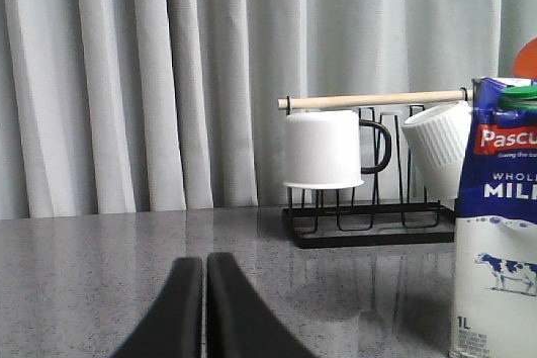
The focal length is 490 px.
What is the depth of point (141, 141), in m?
0.804
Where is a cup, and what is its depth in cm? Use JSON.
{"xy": [322, 140], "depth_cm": 56.7}
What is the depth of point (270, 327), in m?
0.082
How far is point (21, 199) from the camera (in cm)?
79.9
